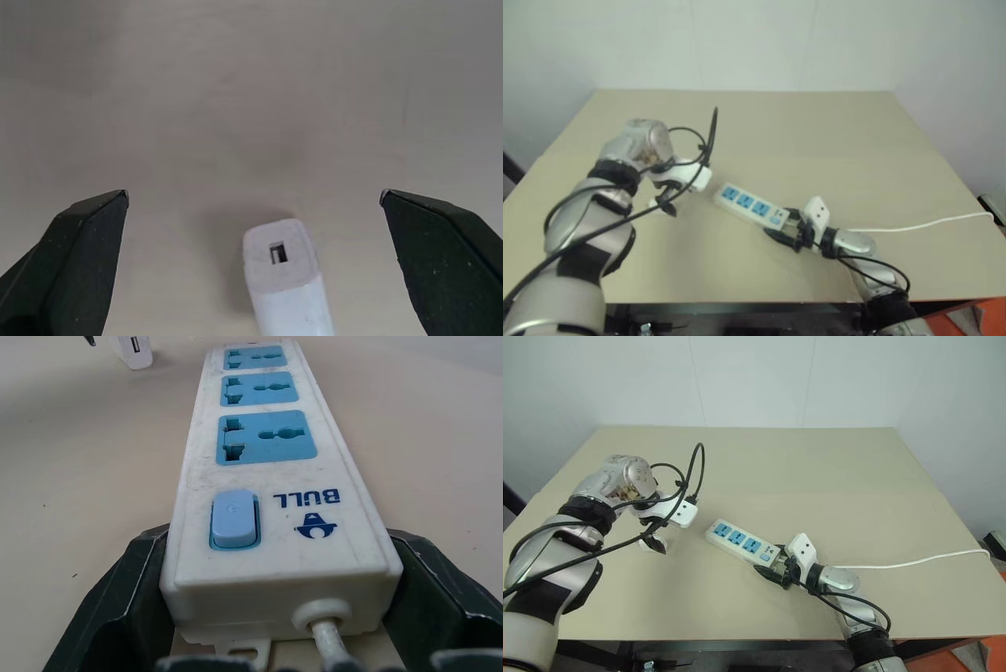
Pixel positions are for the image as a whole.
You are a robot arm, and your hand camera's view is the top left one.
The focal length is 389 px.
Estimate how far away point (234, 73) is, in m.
0.13
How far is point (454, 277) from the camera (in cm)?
7.2
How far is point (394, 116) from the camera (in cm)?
13.2
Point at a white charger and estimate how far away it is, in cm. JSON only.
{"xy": [291, 314], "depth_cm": 12.3}
